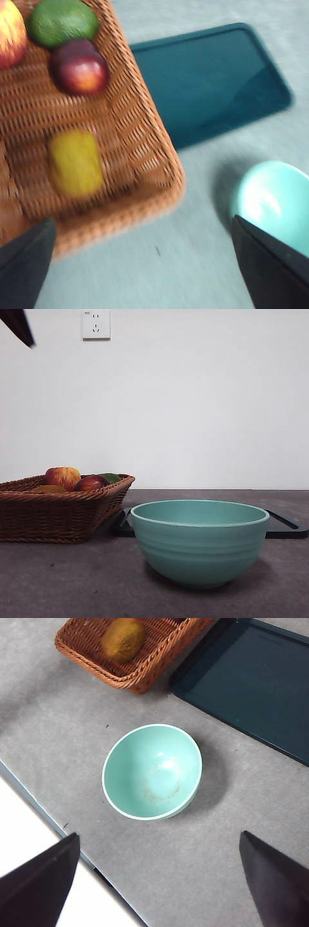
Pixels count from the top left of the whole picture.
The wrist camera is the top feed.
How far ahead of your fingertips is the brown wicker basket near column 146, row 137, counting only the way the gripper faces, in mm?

206

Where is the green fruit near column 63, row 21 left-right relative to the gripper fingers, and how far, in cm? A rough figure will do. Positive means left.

+9

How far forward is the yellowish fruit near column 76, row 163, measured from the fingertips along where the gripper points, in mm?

160

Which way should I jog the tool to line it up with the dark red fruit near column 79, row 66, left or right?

left

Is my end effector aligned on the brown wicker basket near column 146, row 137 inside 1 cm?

No

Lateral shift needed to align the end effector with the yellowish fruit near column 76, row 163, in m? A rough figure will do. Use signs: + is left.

+0.07

